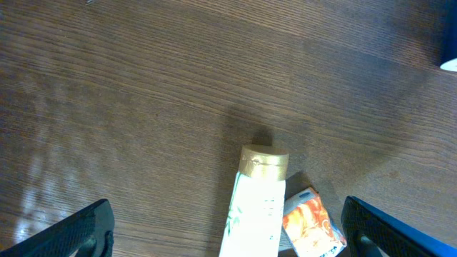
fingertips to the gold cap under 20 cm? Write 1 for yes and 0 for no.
1
